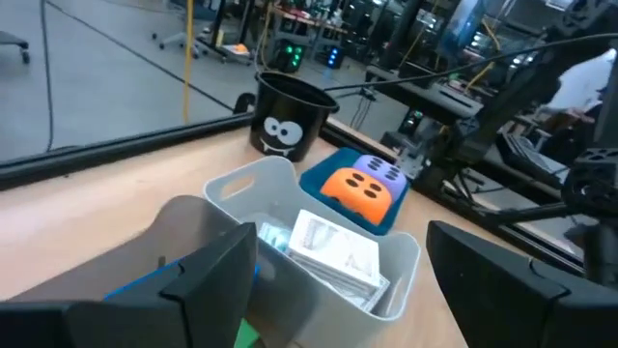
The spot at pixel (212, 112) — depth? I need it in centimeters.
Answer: roughly 260.1 cm
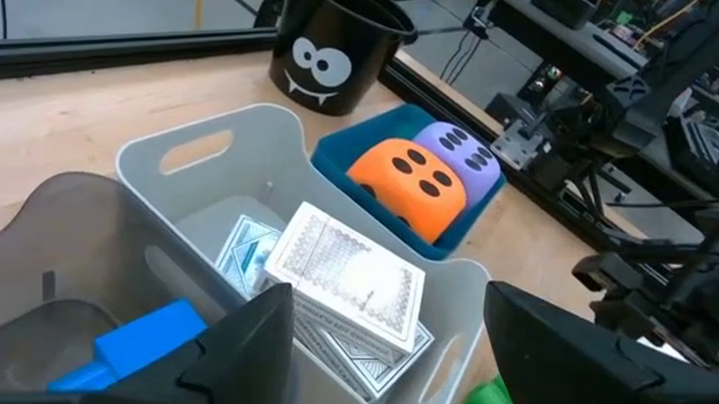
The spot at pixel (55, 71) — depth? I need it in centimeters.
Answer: roughly 34.1 cm
